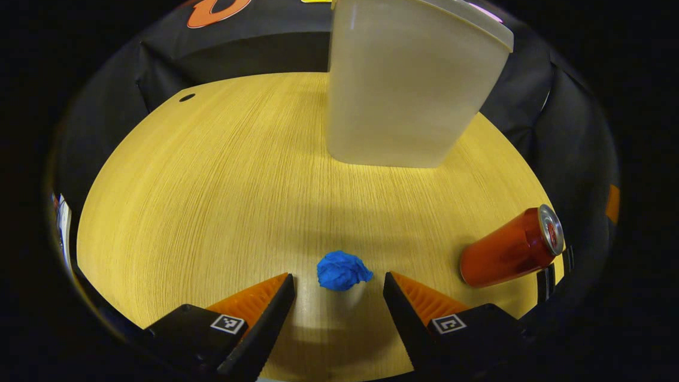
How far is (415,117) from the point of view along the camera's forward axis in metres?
0.17

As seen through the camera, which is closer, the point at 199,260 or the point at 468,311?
the point at 468,311

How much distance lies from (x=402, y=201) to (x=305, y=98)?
291 millimetres

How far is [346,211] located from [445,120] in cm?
15.1

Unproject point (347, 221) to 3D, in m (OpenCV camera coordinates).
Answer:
(0.008, 0.033, 0.180)

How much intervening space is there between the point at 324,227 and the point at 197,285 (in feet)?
0.47

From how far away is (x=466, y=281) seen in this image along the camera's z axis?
144mm

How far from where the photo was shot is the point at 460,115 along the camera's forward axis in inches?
6.26

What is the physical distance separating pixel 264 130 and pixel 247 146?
0.04 metres

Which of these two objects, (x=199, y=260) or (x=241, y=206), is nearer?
(x=199, y=260)

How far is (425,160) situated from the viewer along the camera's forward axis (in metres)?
0.23

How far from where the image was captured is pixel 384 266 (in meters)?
0.16

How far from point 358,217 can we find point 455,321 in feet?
0.46

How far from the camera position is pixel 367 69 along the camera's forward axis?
0.407 ft

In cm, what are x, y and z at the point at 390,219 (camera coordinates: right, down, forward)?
(5.2, 3.2, 18.7)

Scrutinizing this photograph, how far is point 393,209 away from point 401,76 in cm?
14.8

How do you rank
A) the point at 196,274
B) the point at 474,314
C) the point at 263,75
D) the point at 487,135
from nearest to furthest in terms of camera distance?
1. the point at 474,314
2. the point at 196,274
3. the point at 487,135
4. the point at 263,75

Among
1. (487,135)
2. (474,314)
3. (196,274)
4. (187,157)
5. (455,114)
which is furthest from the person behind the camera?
(487,135)

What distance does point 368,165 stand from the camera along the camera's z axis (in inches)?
9.09

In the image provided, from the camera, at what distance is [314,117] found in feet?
0.95

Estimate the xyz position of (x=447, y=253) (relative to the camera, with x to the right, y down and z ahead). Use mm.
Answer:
(112, 73, 166)

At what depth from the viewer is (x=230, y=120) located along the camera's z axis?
0.27 m
